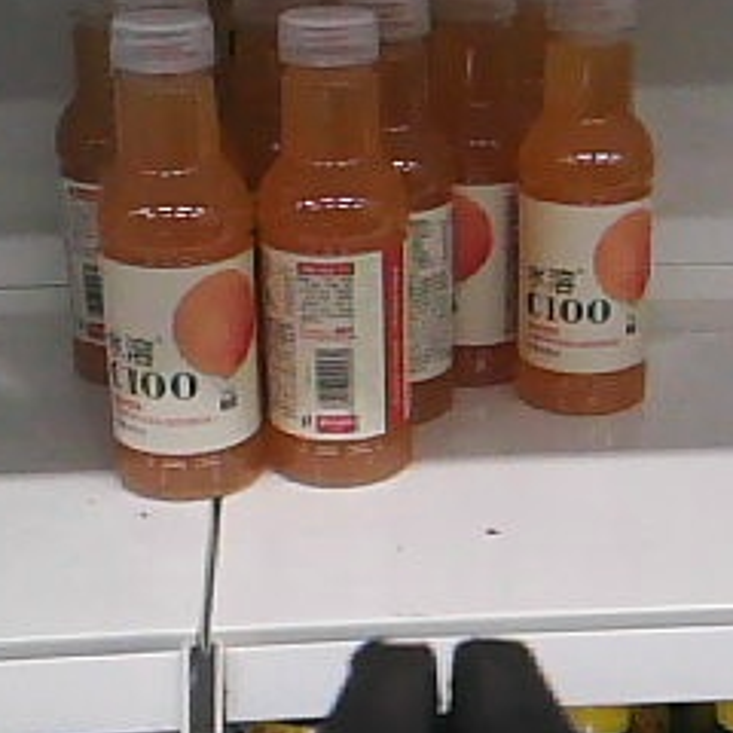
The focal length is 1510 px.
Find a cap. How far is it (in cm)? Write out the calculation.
Pixel: (328, 38)
Edges: (279, 36), (377, 36)
Size in the image = 377 − 279 = 98 px
Real size ≈ 3.8 cm
Depth = focal length × real size ÷ size in the image = 1510 × 3.8 ÷ 98 = 58.6 cm
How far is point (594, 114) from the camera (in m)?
0.685
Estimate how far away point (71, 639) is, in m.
0.543
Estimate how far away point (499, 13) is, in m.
0.705
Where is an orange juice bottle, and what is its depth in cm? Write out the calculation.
Pixel: (334, 193)
Edges: (329, 7), (336, 483)
Size in the image = √((336 − 329)² + (483 − 7)²) = 476 px
Real size ≈ 19.8 cm
Depth = focal length × real size ÷ size in the image = 1510 × 19.8 ÷ 476 = 62.8 cm
